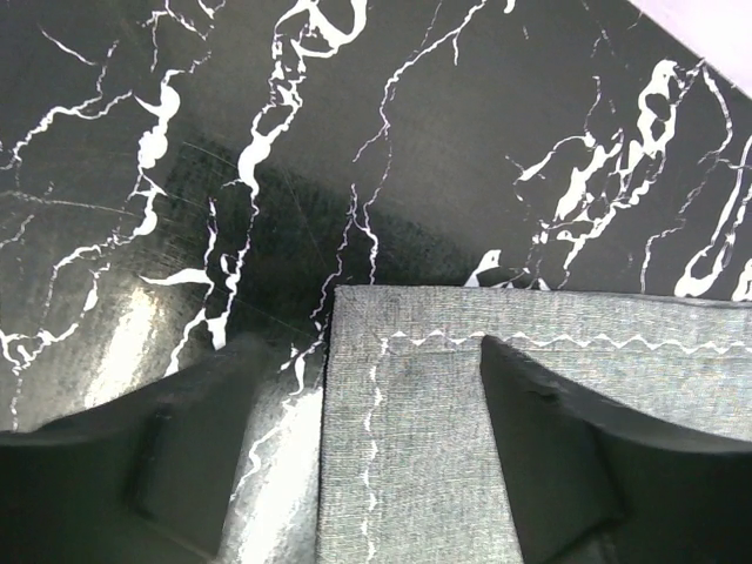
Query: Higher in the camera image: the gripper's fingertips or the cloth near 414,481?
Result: The gripper's fingertips
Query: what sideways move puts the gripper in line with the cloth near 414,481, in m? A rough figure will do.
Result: Right: 0.02 metres
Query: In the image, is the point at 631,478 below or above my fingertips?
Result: Below
